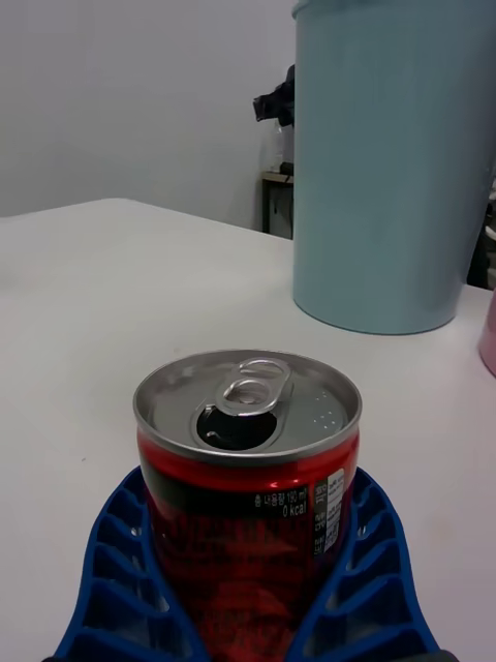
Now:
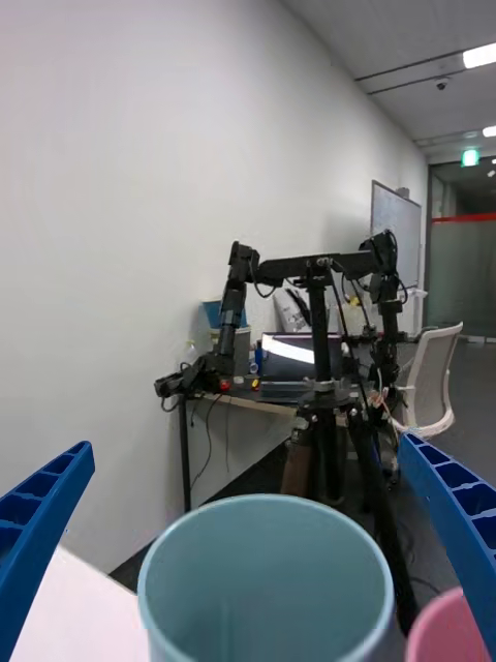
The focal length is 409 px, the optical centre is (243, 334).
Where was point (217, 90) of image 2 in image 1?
out of view
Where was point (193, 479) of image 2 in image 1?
hidden
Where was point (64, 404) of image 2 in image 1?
[156, 169]
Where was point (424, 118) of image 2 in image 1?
out of view
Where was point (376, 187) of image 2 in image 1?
out of view
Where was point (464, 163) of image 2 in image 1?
out of view
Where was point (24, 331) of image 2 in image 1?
[115, 81]
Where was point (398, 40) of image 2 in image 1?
out of view
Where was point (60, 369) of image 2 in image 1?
[151, 131]
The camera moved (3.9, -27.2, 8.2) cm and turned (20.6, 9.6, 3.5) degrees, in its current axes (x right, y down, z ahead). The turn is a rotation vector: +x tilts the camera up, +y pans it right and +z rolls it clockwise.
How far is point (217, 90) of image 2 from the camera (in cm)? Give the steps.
Same point in image 1: out of view, so can't triangulate
Estimated depth: about 197.9 cm
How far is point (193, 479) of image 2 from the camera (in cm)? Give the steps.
Same point in image 1: hidden, so can't triangulate
Estimated depth: about 199.9 cm
